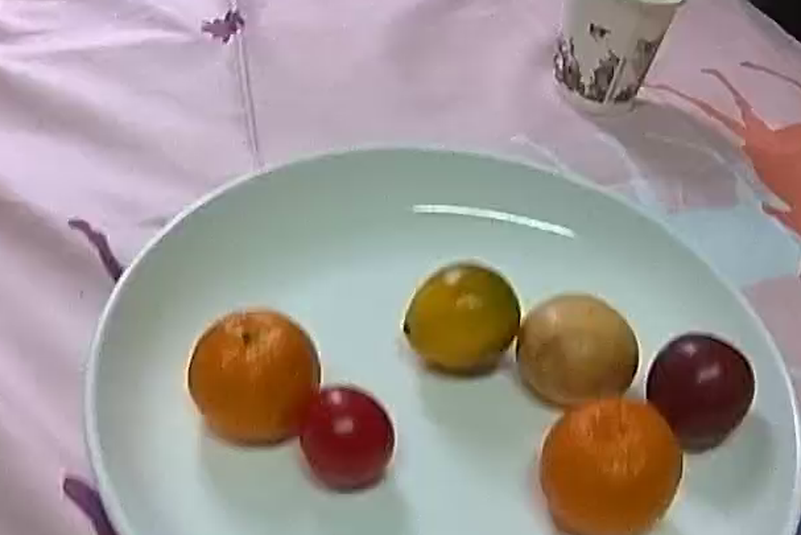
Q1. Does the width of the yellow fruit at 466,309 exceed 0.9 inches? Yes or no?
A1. yes

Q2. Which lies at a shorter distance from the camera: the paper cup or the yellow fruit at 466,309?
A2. the yellow fruit

